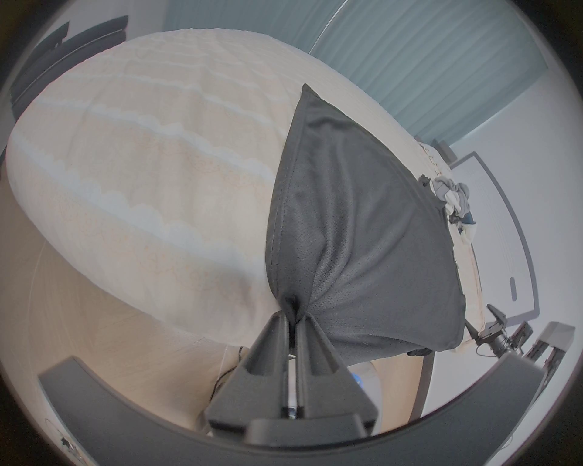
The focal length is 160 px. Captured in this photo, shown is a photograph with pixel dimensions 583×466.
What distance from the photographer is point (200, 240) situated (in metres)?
0.088

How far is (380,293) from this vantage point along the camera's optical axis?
150mm

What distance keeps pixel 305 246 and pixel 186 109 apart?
6.85 inches

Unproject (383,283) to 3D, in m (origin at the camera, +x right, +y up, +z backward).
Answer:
(0.104, -0.057, -0.156)

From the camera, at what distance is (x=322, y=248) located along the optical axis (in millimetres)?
128

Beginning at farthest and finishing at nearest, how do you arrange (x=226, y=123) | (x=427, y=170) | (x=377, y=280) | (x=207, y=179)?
(x=427, y=170) > (x=377, y=280) > (x=226, y=123) > (x=207, y=179)

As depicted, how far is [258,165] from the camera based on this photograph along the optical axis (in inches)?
5.08

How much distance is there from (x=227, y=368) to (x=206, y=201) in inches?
20.47

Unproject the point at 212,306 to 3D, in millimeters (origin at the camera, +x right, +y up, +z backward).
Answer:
(-47, -44, -84)

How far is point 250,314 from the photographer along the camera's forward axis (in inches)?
3.61

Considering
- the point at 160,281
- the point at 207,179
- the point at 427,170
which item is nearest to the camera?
the point at 160,281

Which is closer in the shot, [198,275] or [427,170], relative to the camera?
[198,275]

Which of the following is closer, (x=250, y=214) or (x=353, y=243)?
(x=250, y=214)

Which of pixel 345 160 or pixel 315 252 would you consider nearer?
pixel 315 252

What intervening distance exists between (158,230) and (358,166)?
9.51 inches

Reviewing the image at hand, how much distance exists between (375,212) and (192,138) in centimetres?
21.3

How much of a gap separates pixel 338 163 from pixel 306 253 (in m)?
0.131

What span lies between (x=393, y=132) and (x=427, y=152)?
89.4cm

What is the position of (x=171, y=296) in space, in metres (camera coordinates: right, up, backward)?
(-0.070, -0.038, -0.075)

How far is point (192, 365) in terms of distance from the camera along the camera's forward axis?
1.051 feet

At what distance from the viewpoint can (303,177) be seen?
144 millimetres

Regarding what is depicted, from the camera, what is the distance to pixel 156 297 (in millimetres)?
71

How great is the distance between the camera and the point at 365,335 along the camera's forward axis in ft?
0.428
